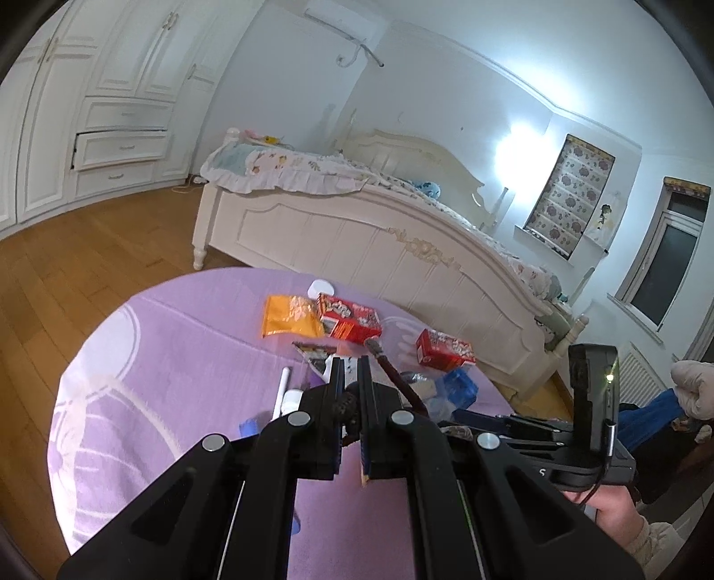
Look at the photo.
> camera-to-spot at 271,354 minus camera-to-spot at 252,425? Tell me briefly.
Something like 9.0 centimetres.
> camera-to-spot at 306,308 minus camera-to-spot at 383,442? Tell me briefly.
Something like 24.6 centimetres.
> camera-to-spot at 325,130 minus camera-to-spot at 303,172? Tell me briefly.
Something like 177.6 centimetres.
> Estimate the distance that separates the spot at 383,442 and the spot at 271,354. Tell me briefly.
22.9 centimetres
> camera to the spot at 429,181 distance pls
Tell me briefly.
I'd say 271.4 centimetres.
